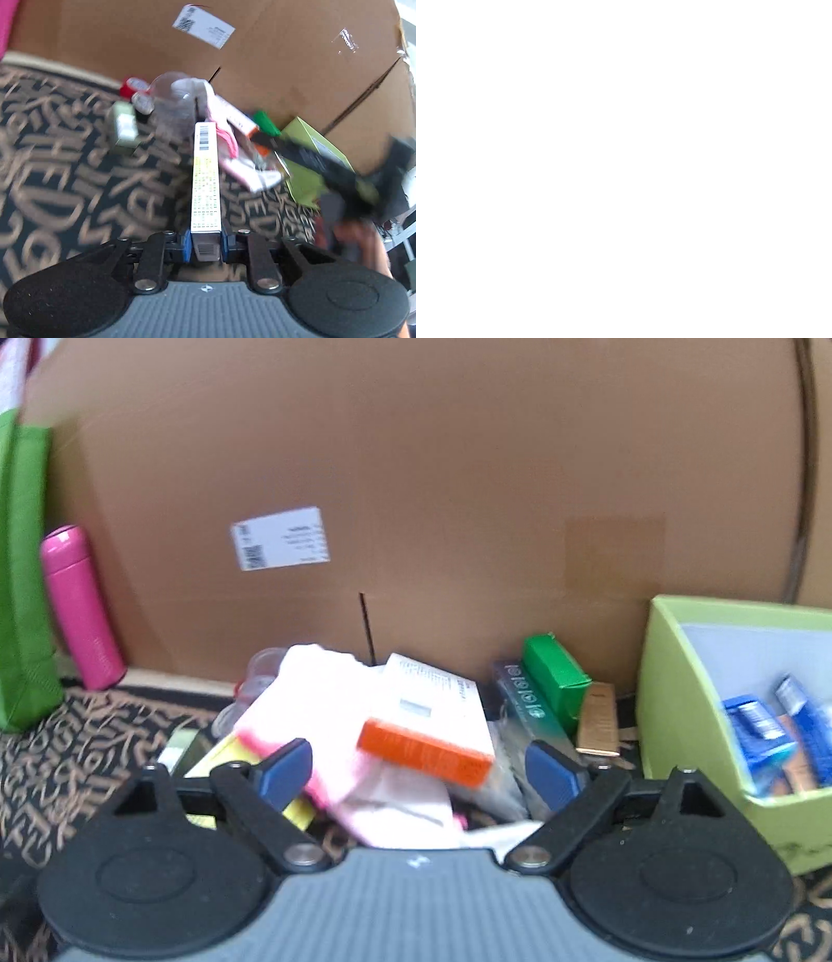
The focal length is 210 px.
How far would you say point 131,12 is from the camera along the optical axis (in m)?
0.20

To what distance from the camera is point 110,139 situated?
7.53 inches

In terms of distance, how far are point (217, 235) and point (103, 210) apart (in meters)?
0.09

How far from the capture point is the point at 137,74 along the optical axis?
275 mm

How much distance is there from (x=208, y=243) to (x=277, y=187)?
0.798 ft

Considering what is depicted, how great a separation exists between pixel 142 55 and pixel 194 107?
0.12 m

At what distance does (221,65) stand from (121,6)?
0.570 ft

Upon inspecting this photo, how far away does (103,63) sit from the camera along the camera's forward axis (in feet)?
0.81

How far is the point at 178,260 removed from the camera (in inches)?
3.87

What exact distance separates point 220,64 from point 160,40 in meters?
0.10

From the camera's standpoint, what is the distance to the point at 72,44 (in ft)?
0.68

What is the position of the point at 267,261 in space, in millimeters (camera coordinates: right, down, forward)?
(23, 36, 73)

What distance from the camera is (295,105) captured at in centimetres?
38.2

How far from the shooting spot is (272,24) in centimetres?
25.0

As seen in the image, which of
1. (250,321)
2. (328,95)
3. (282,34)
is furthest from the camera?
(328,95)

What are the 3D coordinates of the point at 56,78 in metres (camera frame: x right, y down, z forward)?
(-0.191, -0.116, 0.194)

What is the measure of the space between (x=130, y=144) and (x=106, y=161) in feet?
0.09

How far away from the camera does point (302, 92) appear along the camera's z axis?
1.175ft

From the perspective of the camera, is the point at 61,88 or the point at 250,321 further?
the point at 61,88

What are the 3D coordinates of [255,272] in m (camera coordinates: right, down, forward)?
(0.017, 0.036, 0.066)

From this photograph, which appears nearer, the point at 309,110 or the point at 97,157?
the point at 97,157

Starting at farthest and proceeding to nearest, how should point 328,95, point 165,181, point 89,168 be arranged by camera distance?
point 328,95 > point 165,181 > point 89,168
